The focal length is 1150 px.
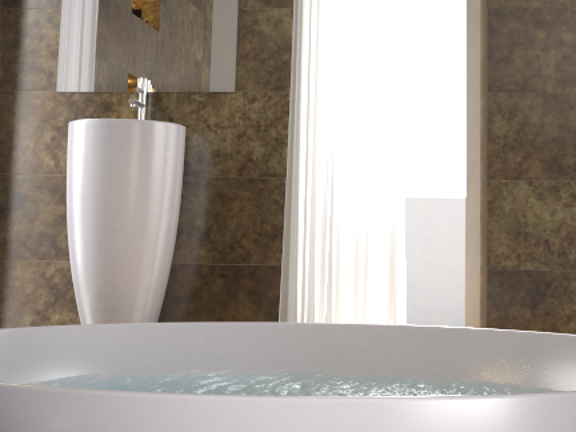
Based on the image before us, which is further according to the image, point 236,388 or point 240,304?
point 240,304

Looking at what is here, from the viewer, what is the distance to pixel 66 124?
4944 mm

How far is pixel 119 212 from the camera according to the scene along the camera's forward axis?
4447 millimetres

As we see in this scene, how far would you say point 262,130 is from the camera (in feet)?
15.8

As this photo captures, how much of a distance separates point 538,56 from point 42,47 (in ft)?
6.91

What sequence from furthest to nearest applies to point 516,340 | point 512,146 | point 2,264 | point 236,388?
1. point 2,264
2. point 512,146
3. point 516,340
4. point 236,388

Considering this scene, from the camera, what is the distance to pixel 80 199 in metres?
4.49

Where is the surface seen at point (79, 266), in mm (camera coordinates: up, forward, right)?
(-180, 4522, -789)

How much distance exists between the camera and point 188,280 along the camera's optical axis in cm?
483

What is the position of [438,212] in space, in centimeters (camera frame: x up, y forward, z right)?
(2, 724, 94)

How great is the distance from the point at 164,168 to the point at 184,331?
133 centimetres

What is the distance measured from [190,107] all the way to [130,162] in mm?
519

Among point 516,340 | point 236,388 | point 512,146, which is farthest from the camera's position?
point 512,146

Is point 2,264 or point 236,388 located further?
point 2,264

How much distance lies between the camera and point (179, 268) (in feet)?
15.9

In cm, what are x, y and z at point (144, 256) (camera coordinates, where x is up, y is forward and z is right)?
(-15, 449, -54)

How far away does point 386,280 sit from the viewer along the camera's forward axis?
470cm

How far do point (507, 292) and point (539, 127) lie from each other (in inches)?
26.6

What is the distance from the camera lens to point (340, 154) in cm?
471

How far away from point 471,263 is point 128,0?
5.98ft

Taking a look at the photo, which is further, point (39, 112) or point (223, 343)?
point (39, 112)

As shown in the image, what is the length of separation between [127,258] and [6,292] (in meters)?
0.76

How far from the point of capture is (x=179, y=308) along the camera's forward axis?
4833 millimetres
